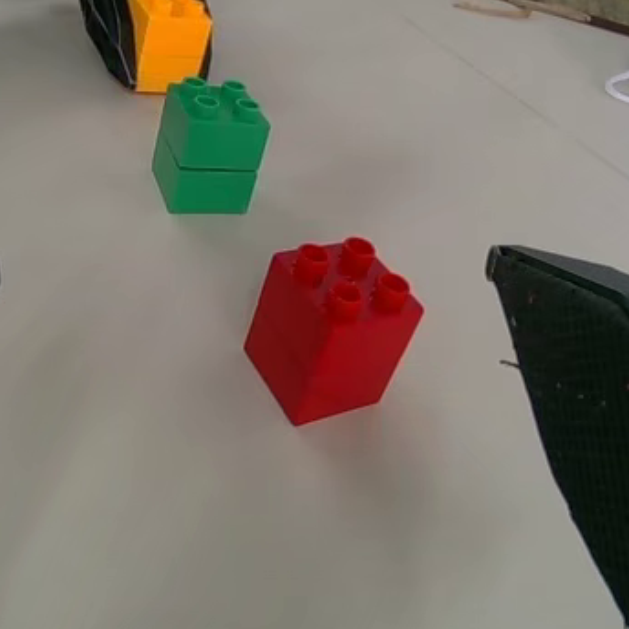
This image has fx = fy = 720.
Query: If you numbered the green cube at (214, 128) and the red cube at (337, 317) from right to left, which would get number 1: the green cube at (214, 128) or the red cube at (337, 317)?
Result: The red cube.
Query: If the green cube at (214, 128) is handed over to where the red cube at (337, 317) sits, which way does it travel in the image, right or left?
Result: Right.
